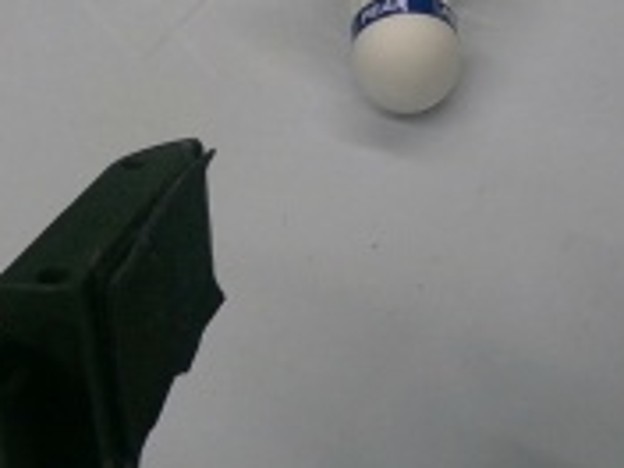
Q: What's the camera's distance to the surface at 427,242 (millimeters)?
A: I'd estimate 163 millimeters.
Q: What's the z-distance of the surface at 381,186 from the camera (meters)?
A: Approximately 0.176 meters.
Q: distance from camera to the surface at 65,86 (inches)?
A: Depth: 9.1 inches.
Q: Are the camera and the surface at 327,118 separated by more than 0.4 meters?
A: No
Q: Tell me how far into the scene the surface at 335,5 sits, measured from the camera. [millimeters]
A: Roughly 227 millimeters from the viewpoint.
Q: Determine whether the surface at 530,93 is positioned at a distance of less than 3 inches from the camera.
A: No
